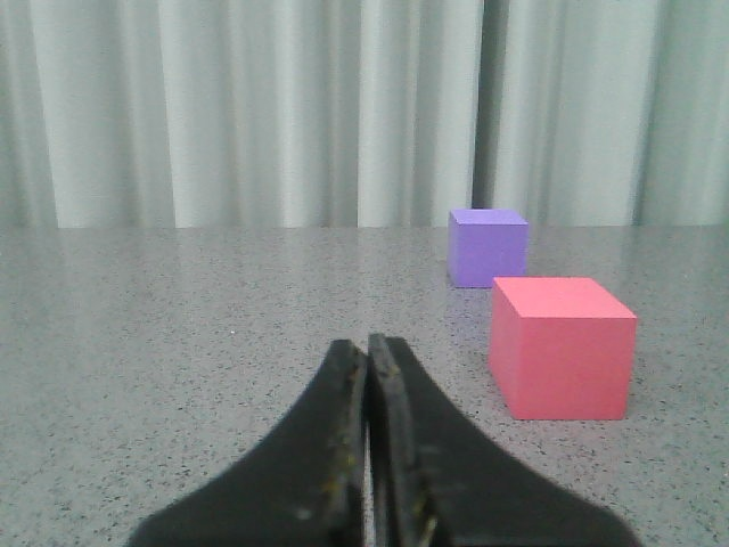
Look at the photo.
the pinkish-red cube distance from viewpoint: 29.0 cm
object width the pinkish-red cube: 8.3 cm
